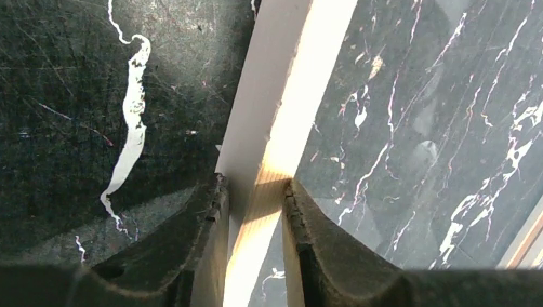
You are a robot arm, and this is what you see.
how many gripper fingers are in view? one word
Two
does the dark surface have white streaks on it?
Yes, there are white streaks across the dark surface.
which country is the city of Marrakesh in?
Marrakesh is in Morocco.
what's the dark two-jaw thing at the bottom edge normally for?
gripping and holding objects
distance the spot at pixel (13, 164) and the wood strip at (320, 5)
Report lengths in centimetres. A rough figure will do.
9 centimetres
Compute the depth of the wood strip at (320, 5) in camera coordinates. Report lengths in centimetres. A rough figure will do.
11 centimetres
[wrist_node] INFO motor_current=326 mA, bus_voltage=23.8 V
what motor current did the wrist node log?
The wrist node logged a motor current of 326 mA.
